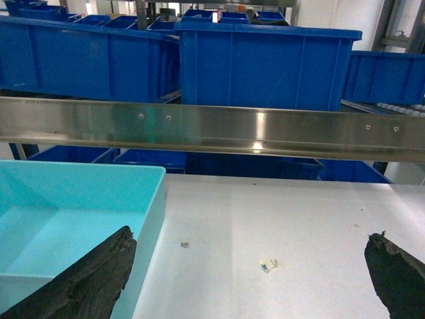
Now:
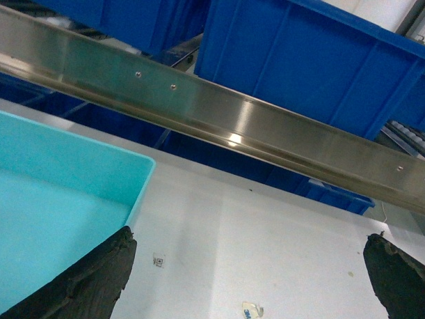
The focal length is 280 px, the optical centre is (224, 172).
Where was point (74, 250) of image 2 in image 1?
hidden
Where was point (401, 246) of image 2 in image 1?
[404, 197]
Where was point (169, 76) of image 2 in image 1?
[162, 110]
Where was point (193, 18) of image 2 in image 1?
[177, 72]
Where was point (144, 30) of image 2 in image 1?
[141, 89]
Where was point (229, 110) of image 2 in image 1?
[214, 122]
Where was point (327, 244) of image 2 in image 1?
[330, 208]
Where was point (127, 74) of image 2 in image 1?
[134, 118]
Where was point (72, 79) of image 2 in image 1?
[99, 135]
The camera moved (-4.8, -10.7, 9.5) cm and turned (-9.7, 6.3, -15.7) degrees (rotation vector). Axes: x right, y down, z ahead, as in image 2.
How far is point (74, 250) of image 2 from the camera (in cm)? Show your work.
Match in image 1: hidden, so can't triangulate
Estimated depth ≈ 34.9 cm
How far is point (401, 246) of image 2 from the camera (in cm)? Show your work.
Match in image 1: (404, 197)
Lens distortion: small
With the camera's turn undone = (404, 197) rotated by (9.7, -6.3, 15.7) degrees = (355, 190)
Disparity in y = 190 - 246 = -56 px
Pixels from centre = 190 - 172 = 18 px
Depth = (focal length × move down - pixels from centre × move ahead) / disparity = (280 × (-10.7) - 18 × 9.5) / (-56) = (-2996 - 171) / (-56) = -3167 / (-56) = 56.6 cm
